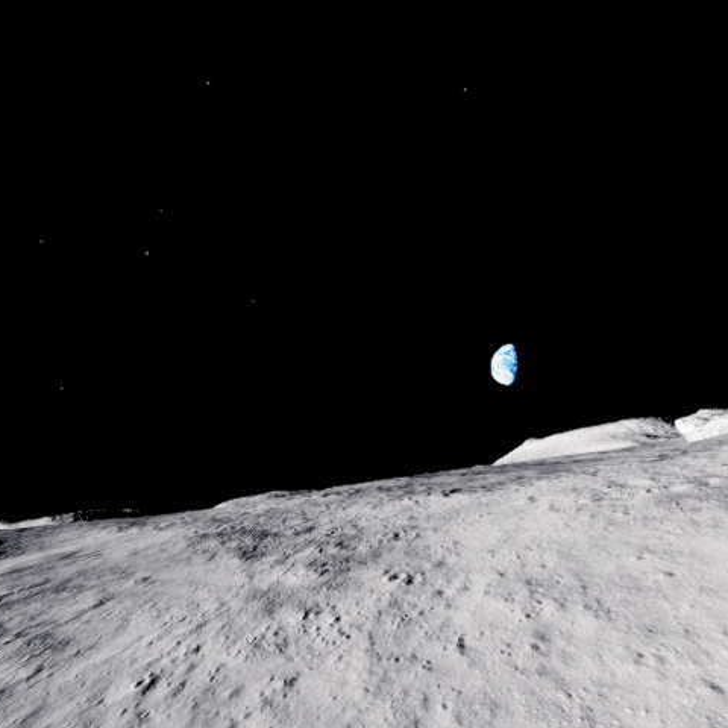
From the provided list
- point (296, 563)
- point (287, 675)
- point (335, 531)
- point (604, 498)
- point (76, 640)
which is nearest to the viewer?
point (287, 675)

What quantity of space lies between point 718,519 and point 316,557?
18.6 metres

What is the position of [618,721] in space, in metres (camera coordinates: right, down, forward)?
(4.52, 6.38, 8.08)

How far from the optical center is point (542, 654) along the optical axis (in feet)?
35.2

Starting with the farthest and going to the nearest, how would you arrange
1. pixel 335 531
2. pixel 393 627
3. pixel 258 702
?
pixel 335 531 > pixel 393 627 > pixel 258 702

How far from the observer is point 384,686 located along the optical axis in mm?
11308

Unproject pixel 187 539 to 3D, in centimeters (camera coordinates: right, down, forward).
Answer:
(-1558, 1600, 4377)

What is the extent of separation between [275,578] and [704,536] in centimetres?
1805

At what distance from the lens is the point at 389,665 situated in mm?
12228

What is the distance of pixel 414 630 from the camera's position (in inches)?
543

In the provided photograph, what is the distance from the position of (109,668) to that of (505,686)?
1364 centimetres

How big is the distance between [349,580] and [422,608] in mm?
5773

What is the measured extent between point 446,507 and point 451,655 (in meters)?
22.2

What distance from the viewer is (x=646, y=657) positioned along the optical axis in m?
9.49

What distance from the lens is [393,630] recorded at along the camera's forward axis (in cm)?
1416

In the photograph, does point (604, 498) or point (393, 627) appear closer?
point (393, 627)

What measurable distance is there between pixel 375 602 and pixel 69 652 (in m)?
12.0

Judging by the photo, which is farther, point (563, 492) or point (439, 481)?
point (439, 481)

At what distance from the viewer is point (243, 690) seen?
506 inches

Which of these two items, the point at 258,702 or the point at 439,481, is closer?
the point at 258,702

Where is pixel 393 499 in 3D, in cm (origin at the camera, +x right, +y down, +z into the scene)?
(317, 1405, 4826)

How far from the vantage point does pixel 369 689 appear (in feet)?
37.3

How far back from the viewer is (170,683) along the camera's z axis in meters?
14.3
